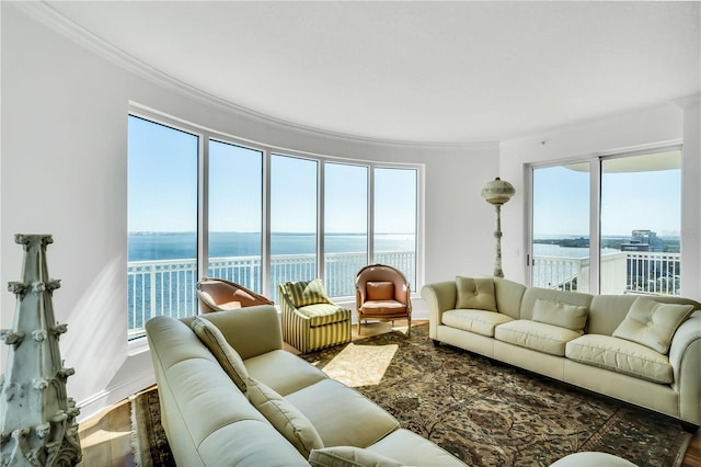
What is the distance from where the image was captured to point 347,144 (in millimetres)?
5289

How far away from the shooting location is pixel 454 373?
3375 millimetres

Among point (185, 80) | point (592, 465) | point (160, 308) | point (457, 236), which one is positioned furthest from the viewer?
point (457, 236)

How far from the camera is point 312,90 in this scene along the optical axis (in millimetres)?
3451

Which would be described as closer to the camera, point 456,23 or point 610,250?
point 456,23

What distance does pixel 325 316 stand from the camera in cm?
394

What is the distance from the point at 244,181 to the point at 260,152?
1.53ft

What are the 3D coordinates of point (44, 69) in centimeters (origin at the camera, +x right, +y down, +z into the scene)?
(-211, -113, 228)

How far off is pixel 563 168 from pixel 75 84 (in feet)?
19.1

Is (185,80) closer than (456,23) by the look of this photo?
No

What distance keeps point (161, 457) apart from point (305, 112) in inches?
143

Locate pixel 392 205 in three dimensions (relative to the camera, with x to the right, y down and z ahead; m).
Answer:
(0.75, -0.49, 5.84)

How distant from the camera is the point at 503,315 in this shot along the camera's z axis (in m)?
3.91

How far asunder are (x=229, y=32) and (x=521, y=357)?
12.7 feet

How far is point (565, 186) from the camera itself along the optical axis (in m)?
4.95

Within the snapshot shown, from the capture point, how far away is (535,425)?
2.43 meters

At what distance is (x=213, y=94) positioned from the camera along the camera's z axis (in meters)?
3.59

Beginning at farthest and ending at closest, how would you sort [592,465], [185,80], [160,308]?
[160,308], [185,80], [592,465]

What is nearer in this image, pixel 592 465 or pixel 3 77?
pixel 592 465

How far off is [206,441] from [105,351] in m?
2.37

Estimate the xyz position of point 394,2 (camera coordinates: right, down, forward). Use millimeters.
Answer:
(280, -1454, 2082)

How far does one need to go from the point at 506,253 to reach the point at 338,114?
3508 millimetres

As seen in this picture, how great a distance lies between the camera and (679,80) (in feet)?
10.5
